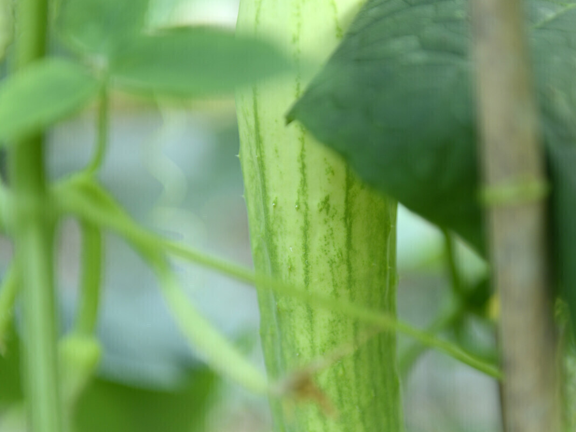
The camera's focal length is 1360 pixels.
The range from the camera to the green stem seen at column 152, row 244 is 39.1 cm.
The width of the green stem seen at column 152, row 244 is 0.4 cm.
The span of the green stem seen at column 152, row 244 along its longest direction is 13.7 cm.
Judging by eye, the pale green cucumber seen at column 328, row 261 is 44.1 cm from the camera.
